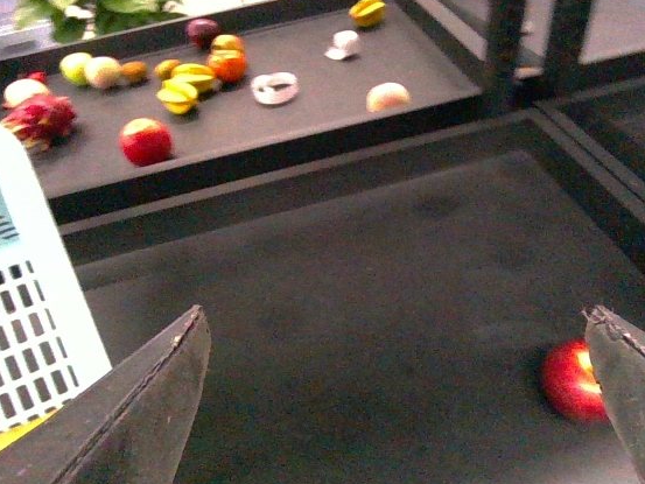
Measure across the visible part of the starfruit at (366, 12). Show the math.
Real span ≈ 8.9 cm
Endpoints: (354, 21), (383, 2)
Apparent span = √((383 - 354)² + (21 - 2)²) = 35 px
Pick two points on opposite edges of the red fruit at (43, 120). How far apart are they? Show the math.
Real span ≈ 10.8 cm
Endpoints: (24, 101), (60, 137)
Apparent span = √((60 - 24)² + (137 - 101)²) = 51 px
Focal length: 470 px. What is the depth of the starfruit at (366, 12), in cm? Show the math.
Distance = focal length · real span / apparent span = 470 · 8.9 / 35 = 119.5 cm
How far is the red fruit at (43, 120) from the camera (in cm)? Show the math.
Distance = focal length · real span / apparent span = 470 · 10.8 / 51 = 99.5 cm
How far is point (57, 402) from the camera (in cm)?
39.3
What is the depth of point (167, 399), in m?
0.080
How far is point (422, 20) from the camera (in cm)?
115.7
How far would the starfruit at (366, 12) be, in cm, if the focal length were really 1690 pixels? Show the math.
Distance = focal length · real span / apparent span = 1690 · 8.9 / 35 = 429.7 cm
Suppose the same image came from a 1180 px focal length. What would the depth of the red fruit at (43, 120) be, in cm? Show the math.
Distance = focal length · real span / apparent span = 1180 · 10.8 / 51 = 249.9 cm
